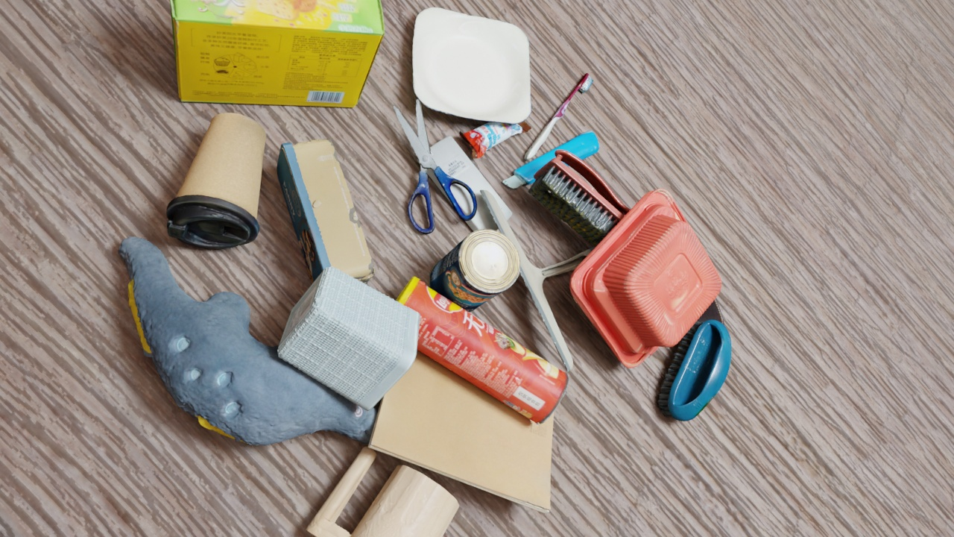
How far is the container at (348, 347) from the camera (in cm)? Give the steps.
Opposite edges: (296, 303), (407, 371)
Physical size ≈ 13.1 cm
Size in the image = sqrt((407 - 296)^2 + (371 - 303)^2) = 130 px
Focal length ≈ 680 px
Depth = focal length * physical size / size in the image = 680 * 13.1 / 130 = 68.5 cm
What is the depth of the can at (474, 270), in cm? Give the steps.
Opposite edges: (447, 298), (510, 241)
Physical size ≈ 9.9 cm
Size in the image = sqrt((510 - 447)^2 + (298 - 241)^2) = 85 px
Depth = focal length * physical size / size in the image = 680 * 9.9 / 85 = 79.2 cm
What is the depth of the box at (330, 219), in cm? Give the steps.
Opposite edges: (314, 140), (361, 281)
Physical size ≈ 16.5 cm
Size in the image = sqrt((361 - 314)^2 + (281 - 140)^2) = 149 px
Depth = focal length * physical size / size in the image = 680 * 16.5 / 149 = 75.3 cm
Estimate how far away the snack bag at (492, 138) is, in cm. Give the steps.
Opposite edges: (471, 154), (527, 124)
Physical size ≈ 8.5 cm
Size in the image = sqrt((527 - 471)^2 + (154 - 124)^2) = 64 px
Depth = focal length * physical size / size in the image = 680 * 8.5 / 64 = 90.3 cm
